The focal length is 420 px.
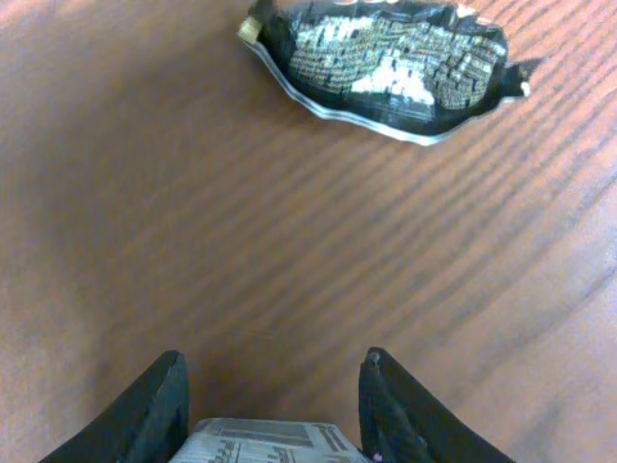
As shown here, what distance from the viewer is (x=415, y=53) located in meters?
0.116

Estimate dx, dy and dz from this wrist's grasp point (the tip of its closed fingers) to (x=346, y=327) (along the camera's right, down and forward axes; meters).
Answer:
(0.019, -0.008, 0.021)

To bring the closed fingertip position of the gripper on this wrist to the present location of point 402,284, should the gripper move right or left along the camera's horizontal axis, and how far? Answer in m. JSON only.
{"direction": "right", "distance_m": 0.035}

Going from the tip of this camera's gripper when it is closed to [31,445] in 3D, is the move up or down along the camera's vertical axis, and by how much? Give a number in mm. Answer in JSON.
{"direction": "down", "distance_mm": 19}

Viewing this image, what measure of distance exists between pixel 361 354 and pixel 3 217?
0.351 feet

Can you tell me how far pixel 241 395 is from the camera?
10.8cm

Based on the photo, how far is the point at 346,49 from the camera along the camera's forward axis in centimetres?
11.2

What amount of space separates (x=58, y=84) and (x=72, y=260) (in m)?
0.056

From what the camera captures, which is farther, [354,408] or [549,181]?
[549,181]

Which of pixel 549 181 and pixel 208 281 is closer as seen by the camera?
pixel 208 281

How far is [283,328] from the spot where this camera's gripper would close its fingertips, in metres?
0.020

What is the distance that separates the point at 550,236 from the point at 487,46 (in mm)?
59

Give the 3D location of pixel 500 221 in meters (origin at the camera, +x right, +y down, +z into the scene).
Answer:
(0.057, -0.003, 0.129)

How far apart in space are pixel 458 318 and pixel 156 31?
127mm

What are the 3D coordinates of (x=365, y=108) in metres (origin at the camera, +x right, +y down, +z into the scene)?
(0.016, -0.036, 0.122)

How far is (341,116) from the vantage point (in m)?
0.124

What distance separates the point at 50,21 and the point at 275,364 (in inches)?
5.02

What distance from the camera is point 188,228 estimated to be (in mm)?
116

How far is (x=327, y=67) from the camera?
0.374 ft

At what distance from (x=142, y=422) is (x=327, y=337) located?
0.060 metres

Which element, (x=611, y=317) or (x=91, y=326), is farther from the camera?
(x=611, y=317)

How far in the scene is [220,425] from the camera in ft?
0.319

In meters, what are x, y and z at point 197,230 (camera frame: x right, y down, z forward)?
(-0.032, 0.000, 0.116)

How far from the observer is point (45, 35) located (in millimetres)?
124

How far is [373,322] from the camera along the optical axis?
117mm
